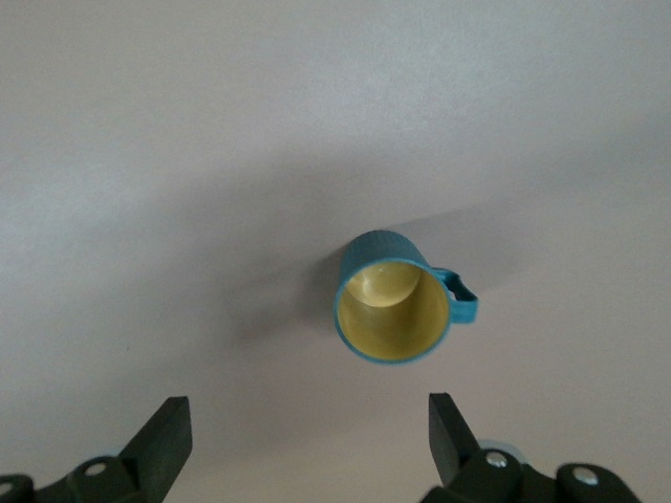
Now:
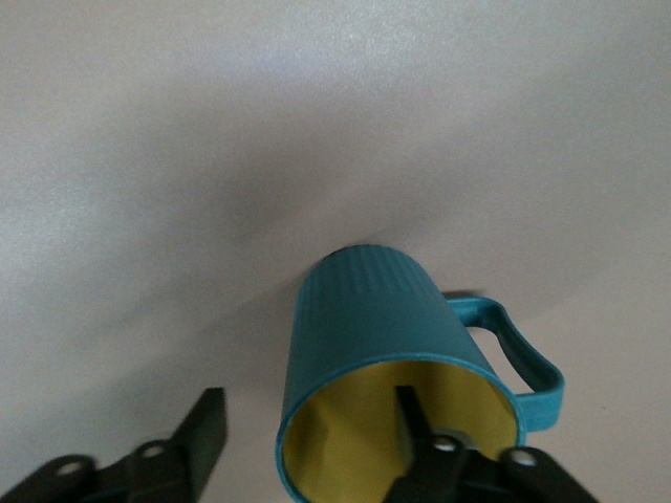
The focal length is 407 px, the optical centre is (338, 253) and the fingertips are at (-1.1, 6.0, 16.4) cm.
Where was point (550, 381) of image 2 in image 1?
[470, 299]
